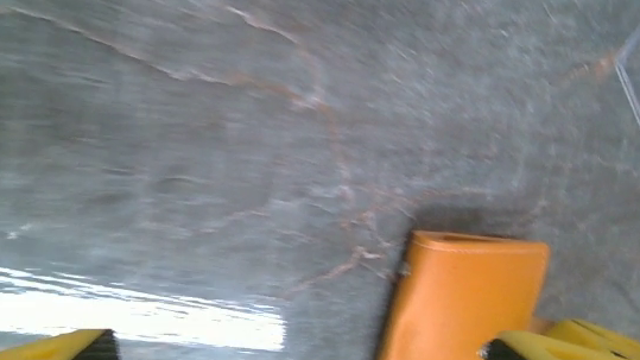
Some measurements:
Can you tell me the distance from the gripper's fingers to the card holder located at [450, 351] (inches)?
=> 5.6 inches
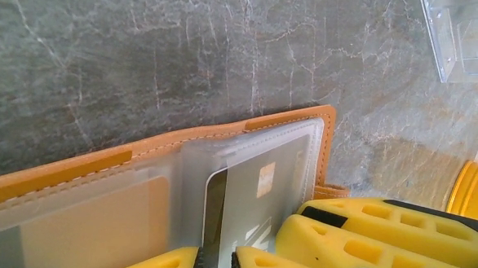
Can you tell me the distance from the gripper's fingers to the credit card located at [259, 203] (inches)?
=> 0.9 inches
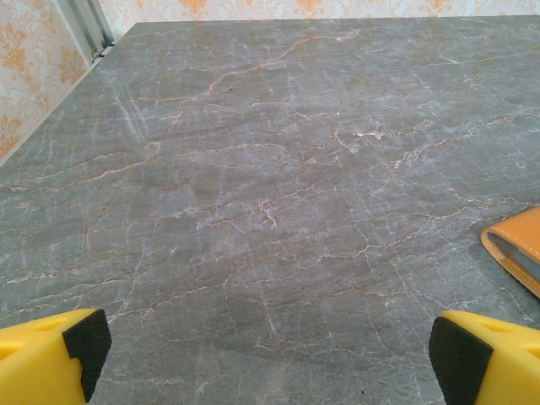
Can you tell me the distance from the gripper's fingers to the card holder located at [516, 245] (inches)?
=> 5.8 inches
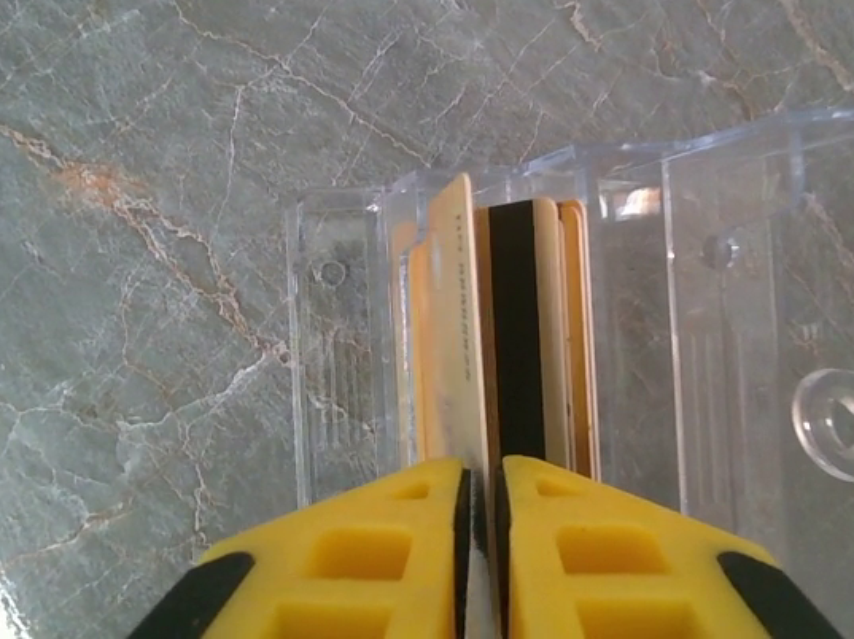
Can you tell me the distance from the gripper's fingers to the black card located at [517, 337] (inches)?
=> 1.0 inches
